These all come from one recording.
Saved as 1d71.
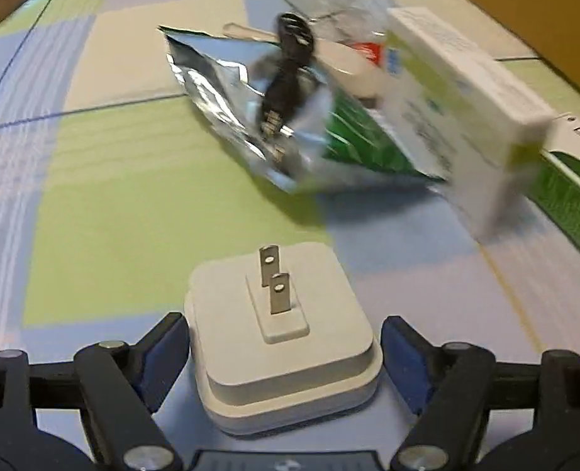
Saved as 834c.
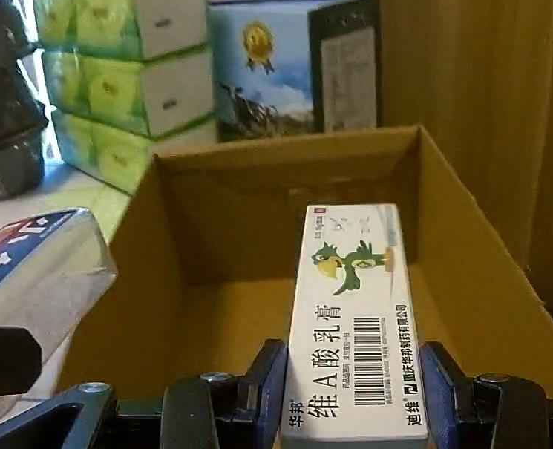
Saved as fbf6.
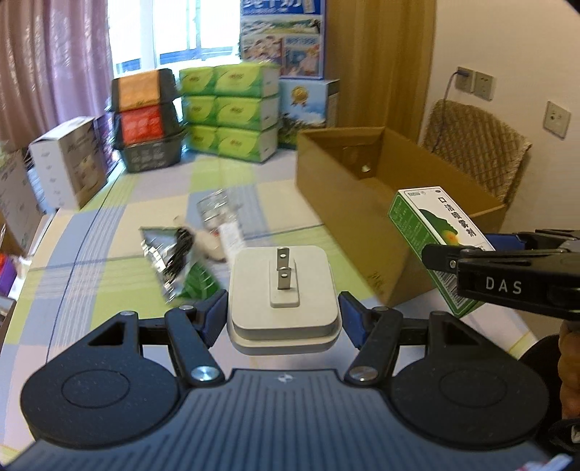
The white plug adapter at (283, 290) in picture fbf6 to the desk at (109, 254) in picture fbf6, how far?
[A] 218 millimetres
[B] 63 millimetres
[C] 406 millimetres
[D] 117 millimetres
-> C
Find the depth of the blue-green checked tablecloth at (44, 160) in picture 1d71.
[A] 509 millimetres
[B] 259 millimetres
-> B
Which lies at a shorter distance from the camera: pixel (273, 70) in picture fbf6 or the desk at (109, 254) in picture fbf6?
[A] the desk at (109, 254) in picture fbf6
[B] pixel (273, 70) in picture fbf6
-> A
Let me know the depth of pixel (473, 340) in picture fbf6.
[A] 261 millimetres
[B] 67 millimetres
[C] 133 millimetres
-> B
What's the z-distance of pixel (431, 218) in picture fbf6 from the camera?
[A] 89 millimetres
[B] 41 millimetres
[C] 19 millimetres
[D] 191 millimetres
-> D
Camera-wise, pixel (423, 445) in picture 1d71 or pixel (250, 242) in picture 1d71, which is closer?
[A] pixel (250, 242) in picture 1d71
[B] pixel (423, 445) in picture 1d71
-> B
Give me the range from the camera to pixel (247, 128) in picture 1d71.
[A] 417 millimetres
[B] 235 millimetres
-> B
